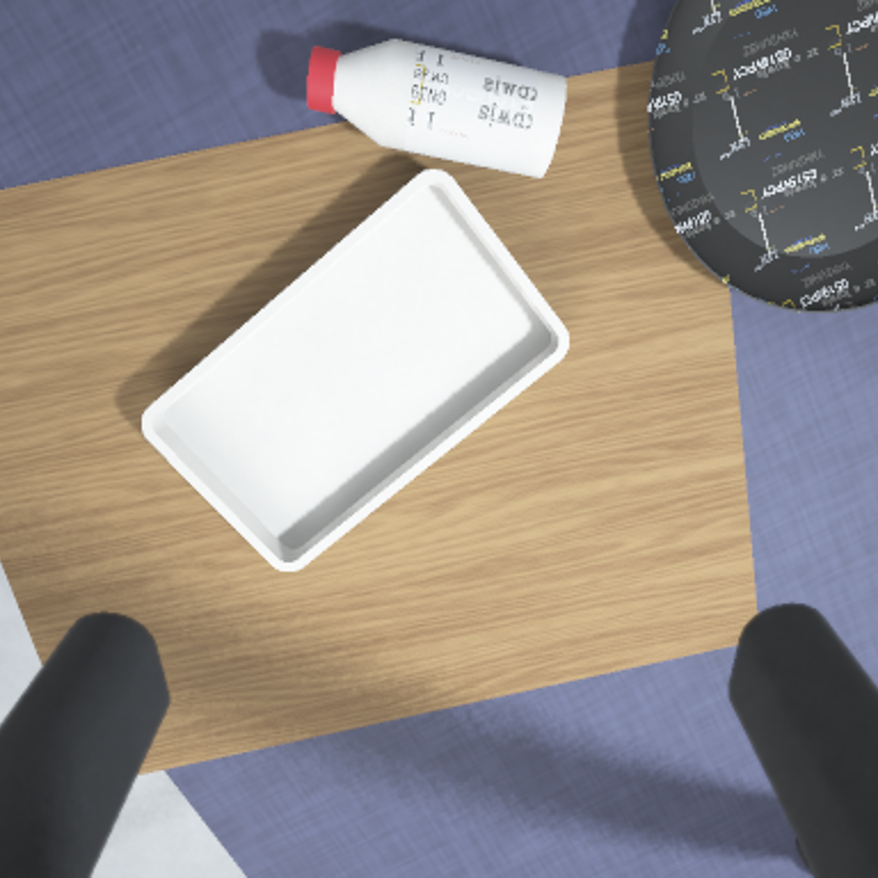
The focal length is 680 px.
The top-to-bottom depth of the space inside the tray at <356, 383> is 2.1 cm.
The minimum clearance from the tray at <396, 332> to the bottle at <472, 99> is 0.7 cm.
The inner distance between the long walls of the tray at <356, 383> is 12.0 cm.
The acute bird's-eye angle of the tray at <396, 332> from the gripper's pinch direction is 38°.
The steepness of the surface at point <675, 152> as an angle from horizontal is 23°.
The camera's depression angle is 75°.
